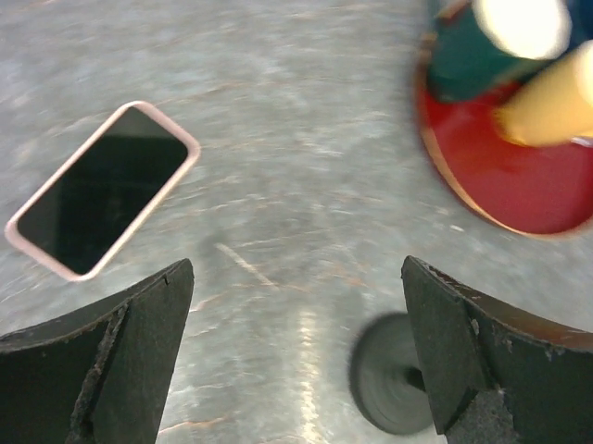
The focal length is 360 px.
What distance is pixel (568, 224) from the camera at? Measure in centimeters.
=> 42.5 centimeters
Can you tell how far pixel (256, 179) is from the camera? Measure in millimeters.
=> 347 millimeters
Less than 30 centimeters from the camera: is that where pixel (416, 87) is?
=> no
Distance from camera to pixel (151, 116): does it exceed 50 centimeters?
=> no
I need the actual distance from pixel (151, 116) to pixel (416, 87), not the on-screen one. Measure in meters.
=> 0.285 meters
